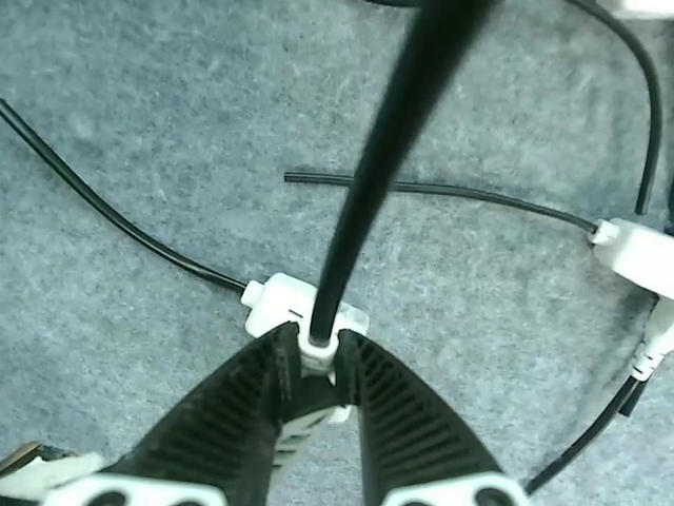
How far away does the white outlet socket near (276, 298) sit from the point where this was shot?
Answer:
201 mm.
So how far away from us is the spot at (272, 234) in this picture?
Answer:
212 mm.
Please determine how far apart the white outlet socket near (276, 298) and the spot at (46, 289) are.
Answer:
114 mm.
Going by depth from the camera, is the spot at (435, 484) the nearer one relative to the white two-prong plug near (317, 349)?
Answer:
Yes.
Which of the spot at (46, 289) and the spot at (480, 84) is at the greater distance from the camera?
Answer:
The spot at (46, 289).
depth check: the spot at (414, 484) beyond the spot at (48, 304)?
Answer:
No.
Depth to the spot at (582, 249), please.
Answer:
205 mm.
